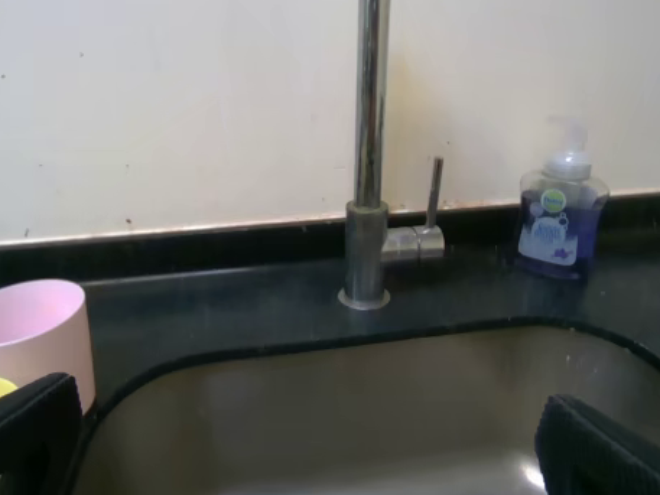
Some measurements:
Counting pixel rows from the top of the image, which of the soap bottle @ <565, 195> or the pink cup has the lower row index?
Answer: the soap bottle
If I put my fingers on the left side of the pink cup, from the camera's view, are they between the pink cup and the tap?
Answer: no
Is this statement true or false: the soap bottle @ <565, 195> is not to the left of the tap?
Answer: true
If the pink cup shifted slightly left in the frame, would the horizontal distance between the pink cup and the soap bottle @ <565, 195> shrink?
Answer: no
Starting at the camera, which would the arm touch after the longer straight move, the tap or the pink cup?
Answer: the tap
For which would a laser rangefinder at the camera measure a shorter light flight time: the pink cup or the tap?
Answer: the pink cup
